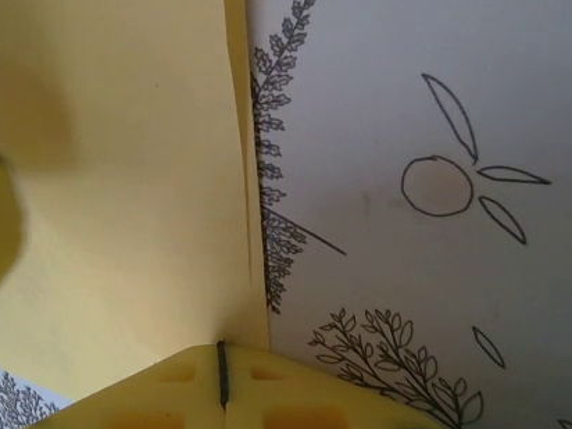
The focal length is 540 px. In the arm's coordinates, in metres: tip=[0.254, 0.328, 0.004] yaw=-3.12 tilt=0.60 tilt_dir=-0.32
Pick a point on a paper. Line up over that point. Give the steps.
Paper: pixel (139, 270)
Spot straight below the gripper: (226, 371)
Error right in the picture ≈ -0.018 m
Error up in the picture ≈ 0.014 m
Picture right, in the arm's axes = (cos(yaw), sin(yaw)) = (cos(-3.12), sin(-3.12)) = (-1.000, -0.022)
Picture up, in the arm's axes = (-sin(yaw), cos(yaw)) = (0.022, -1.000)
Move = error right * picture right + error up * picture up = -0.018 * (-1.000, -0.022) + 0.014 * (0.022, -1.000) = (0.018, -0.014) m
Target = tip + move = (0.254, 0.328) + (0.018, -0.014) = (0.272, 0.314) m
Length of the move = sqrt(0.018^2 + (-0.014)^2) = 0.023 m
Lined up before the move (within 0.02 m)? 0.023 >= 0.02, so no
